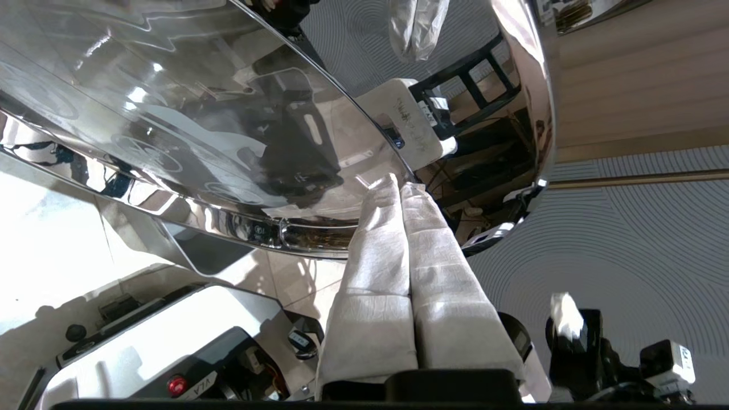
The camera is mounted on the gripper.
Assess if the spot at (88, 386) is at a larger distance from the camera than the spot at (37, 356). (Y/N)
N.
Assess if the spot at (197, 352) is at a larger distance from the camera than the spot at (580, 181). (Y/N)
N.
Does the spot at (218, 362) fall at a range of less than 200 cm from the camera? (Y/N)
Y.
